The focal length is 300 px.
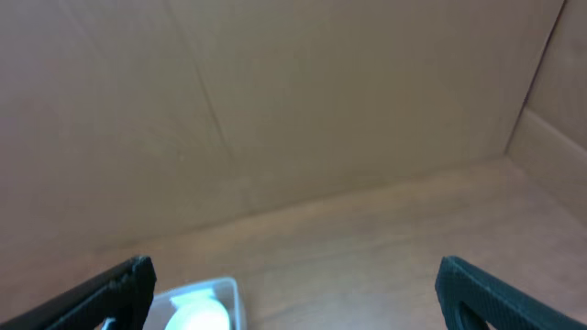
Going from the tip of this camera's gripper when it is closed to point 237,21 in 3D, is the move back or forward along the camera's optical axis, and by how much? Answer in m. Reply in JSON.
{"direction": "forward", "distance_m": 0.370}

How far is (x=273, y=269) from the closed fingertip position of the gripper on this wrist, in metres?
0.584

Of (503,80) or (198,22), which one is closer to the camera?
(198,22)

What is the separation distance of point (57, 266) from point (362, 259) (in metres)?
0.774

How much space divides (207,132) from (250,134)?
0.281ft

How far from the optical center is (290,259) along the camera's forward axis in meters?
0.652

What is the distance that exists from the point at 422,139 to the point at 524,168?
0.853ft

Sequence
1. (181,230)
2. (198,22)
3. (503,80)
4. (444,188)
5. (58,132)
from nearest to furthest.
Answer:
(198,22) → (58,132) → (503,80) → (444,188) → (181,230)

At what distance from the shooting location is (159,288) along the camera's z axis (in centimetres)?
66.4

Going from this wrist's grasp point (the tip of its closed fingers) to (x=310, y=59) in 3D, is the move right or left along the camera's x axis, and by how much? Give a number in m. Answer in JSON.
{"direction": "right", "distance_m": 0.035}

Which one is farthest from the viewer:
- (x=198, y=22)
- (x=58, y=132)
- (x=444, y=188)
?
(x=444, y=188)

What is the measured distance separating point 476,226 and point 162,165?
0.677m

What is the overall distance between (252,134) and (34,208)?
20.30 inches

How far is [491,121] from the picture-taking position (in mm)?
682

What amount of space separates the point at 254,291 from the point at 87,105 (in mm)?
474

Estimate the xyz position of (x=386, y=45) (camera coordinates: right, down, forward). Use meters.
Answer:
(0.171, -0.211, 0.529)

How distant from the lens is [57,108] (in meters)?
0.513

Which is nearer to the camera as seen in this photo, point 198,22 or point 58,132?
point 198,22

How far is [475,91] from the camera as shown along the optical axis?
24.48 inches

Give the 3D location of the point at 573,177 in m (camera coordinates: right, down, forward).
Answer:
(0.567, 0.027, 0.591)

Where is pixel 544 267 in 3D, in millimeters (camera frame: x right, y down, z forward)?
(465, 190, 541)

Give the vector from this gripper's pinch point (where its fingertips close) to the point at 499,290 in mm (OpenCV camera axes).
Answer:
(49, -5, -26)

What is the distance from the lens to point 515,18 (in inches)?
20.95

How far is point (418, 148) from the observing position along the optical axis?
0.707m

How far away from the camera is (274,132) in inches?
24.26

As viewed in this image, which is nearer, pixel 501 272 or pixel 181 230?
pixel 501 272

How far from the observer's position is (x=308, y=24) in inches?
19.07
